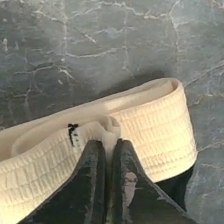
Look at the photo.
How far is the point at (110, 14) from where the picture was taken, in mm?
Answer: 148 millimeters.
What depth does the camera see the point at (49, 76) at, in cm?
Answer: 15.0 centimeters.
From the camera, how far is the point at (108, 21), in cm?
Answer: 14.9 centimeters.
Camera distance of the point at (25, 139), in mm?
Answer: 149 millimeters.
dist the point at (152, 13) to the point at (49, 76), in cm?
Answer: 4.3 centimeters.
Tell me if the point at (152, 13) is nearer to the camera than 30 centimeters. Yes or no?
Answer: Yes.
